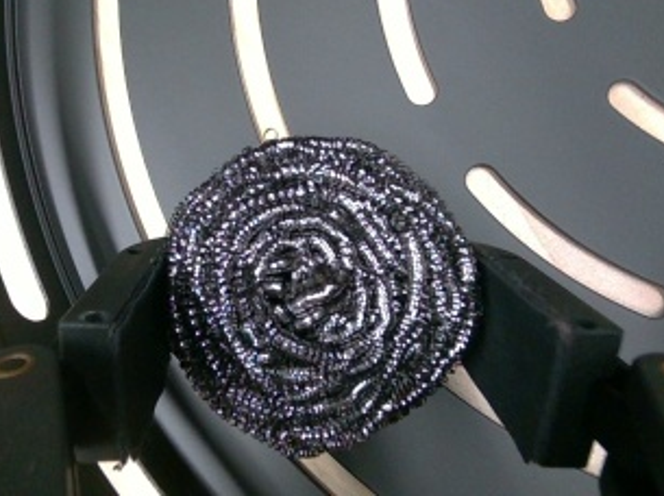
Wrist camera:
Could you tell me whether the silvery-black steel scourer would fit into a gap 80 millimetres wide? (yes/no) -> Yes
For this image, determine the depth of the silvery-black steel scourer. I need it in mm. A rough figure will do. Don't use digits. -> Seventy-three millimetres
